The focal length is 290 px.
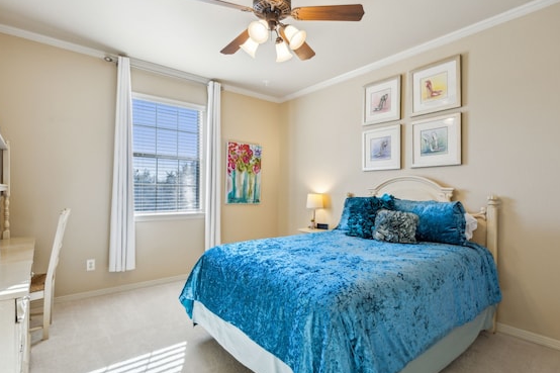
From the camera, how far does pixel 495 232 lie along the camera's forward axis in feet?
8.29

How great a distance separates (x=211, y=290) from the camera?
2127 millimetres

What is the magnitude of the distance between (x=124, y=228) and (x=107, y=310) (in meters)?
0.90

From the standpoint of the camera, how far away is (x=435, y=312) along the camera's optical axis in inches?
67.5

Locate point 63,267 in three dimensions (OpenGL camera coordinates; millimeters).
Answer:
(-2326, -868, -3142)

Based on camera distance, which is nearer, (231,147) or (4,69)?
(4,69)

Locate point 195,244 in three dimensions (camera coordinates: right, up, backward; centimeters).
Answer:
(-118, -81, -407)

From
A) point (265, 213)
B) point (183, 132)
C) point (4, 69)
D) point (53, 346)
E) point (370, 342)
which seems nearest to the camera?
point (370, 342)

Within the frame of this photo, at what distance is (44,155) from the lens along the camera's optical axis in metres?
3.04

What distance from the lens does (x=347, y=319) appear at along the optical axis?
1.29 m

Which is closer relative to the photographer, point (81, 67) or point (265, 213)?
point (81, 67)

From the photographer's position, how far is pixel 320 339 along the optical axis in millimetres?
1268

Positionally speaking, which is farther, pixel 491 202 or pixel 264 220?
pixel 264 220

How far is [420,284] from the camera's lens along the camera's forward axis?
1.67 meters

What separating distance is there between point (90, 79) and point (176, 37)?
1161 millimetres

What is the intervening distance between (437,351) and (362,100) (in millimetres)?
2847

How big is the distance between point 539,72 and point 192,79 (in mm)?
3734

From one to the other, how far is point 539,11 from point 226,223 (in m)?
4.05

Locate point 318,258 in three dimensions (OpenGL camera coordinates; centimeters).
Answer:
(26, -49, -197)

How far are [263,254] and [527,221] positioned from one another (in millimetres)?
2229

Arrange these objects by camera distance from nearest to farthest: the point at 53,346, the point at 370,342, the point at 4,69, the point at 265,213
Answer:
the point at 370,342, the point at 53,346, the point at 4,69, the point at 265,213

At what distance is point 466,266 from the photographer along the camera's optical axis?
210 centimetres

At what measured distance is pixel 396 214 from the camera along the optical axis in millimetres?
2616
